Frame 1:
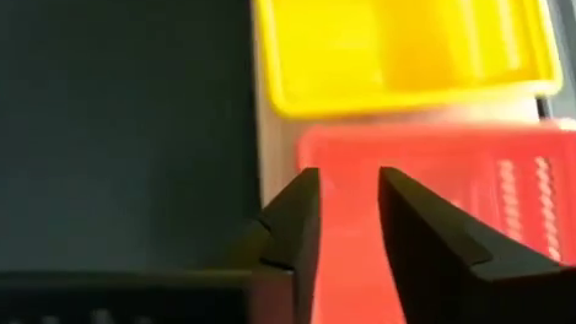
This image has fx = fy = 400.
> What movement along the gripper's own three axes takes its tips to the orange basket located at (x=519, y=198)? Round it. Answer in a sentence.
You'd move 11 centimetres to the right, 7 centimetres down and 11 centimetres forward.
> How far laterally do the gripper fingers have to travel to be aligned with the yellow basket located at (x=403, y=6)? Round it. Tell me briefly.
Should be 5 centimetres to the right.
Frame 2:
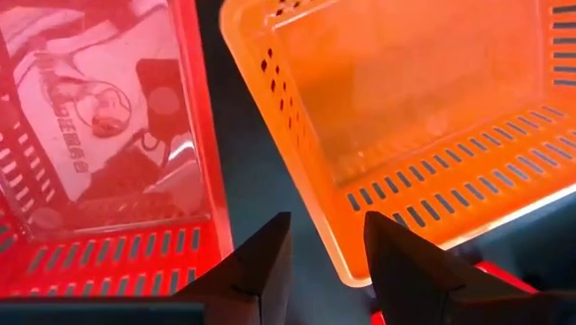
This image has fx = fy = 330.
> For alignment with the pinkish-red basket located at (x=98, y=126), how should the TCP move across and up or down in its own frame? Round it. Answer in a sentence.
The offset is 10 centimetres to the left and 3 centimetres up.
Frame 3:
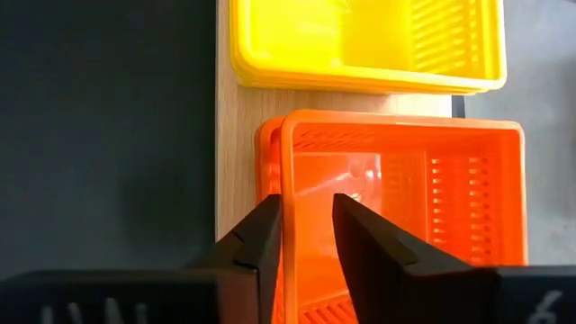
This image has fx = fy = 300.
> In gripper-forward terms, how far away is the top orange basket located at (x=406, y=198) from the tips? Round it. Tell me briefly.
Roughly 9 centimetres.
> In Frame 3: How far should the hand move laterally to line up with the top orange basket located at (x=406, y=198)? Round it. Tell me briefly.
Close to 8 centimetres to the right.
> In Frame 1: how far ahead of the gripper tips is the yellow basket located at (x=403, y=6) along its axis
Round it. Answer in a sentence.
That'd be 20 centimetres.
